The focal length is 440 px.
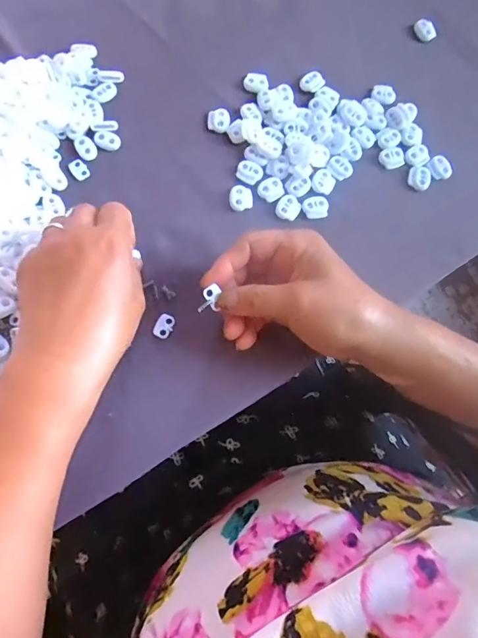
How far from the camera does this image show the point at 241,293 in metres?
0.301

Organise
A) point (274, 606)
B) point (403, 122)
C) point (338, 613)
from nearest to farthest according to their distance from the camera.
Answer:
point (338, 613) → point (274, 606) → point (403, 122)

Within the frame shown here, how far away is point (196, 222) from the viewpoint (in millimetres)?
375

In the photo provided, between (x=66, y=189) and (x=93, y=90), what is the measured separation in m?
0.098

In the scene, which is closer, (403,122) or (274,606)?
(274,606)

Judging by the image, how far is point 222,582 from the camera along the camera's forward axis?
0.905 feet

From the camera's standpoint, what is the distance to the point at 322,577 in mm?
257

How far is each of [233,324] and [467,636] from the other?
208mm

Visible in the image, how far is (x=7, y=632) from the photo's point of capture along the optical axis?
220 mm

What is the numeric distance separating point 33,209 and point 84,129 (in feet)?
0.277

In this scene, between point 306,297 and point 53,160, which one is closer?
point 306,297

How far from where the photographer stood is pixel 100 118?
15.16 inches

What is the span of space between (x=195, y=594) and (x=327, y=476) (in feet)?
0.397

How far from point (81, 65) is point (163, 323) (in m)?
0.249

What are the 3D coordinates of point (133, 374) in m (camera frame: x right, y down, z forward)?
(-0.080, 0.042, 0.337)

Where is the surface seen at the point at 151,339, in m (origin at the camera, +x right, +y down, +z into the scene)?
(-0.068, 0.016, 0.344)

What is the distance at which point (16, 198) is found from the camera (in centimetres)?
35.4

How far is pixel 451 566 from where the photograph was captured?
191 mm

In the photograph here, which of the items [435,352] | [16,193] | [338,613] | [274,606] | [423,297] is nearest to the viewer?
[338,613]

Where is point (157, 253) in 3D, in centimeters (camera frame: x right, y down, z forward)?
(-6.7, -5.4, 36.5)

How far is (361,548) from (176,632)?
4.94 inches

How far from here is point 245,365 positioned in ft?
1.129

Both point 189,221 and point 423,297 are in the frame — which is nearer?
point 189,221
